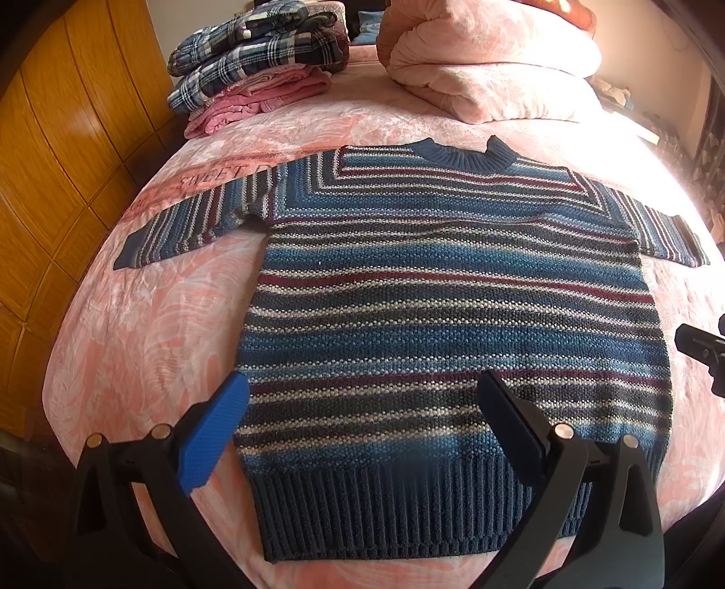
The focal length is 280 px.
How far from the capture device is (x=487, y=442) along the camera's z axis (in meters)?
0.184

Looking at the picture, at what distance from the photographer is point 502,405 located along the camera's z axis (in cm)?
8.7

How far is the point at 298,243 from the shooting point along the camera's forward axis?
31.2 cm

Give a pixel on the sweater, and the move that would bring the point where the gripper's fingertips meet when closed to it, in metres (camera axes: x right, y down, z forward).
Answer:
(453, 317), offset (0.079, -0.017, 0.106)

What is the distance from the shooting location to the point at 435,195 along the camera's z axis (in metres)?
0.336

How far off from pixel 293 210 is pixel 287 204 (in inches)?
0.49

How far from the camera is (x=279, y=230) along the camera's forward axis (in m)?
0.328

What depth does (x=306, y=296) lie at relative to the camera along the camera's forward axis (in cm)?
27.2

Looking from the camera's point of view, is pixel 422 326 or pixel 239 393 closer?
pixel 239 393

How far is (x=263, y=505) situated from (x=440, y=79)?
74.6 cm

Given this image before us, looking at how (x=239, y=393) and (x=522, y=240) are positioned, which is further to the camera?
(x=522, y=240)

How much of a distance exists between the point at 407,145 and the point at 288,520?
0.510 metres

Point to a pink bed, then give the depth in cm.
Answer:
[135, 340], 27.2 cm

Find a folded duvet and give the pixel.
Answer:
[490, 68]

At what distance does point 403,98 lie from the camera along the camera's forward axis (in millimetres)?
580

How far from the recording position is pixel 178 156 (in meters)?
0.626

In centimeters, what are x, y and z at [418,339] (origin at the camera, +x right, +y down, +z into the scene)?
(4.7, 3.6, 23.5)

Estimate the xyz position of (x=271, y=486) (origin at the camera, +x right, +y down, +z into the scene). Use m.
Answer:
(-0.076, 0.155, 0.180)

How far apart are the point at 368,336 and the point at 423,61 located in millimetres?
650

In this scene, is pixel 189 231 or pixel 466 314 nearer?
pixel 466 314
